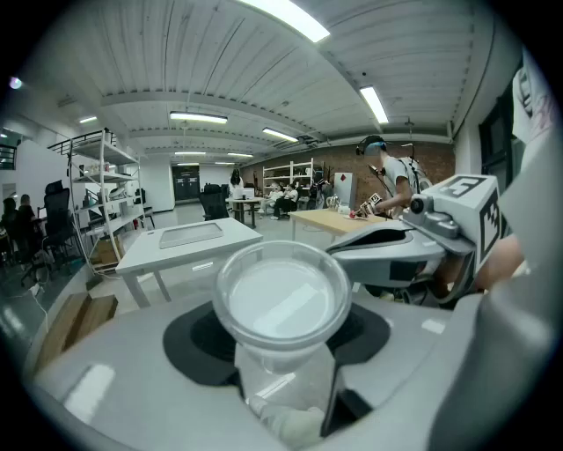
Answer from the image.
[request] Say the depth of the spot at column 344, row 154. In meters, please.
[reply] 2.842 m
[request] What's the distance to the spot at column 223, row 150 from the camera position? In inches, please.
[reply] 164.8 in
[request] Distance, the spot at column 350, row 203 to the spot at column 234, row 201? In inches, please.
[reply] 91.0 in
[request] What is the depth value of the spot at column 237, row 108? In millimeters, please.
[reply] 1639 mm
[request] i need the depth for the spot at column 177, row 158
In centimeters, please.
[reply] 429.4 cm
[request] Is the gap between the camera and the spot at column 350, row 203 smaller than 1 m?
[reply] nope
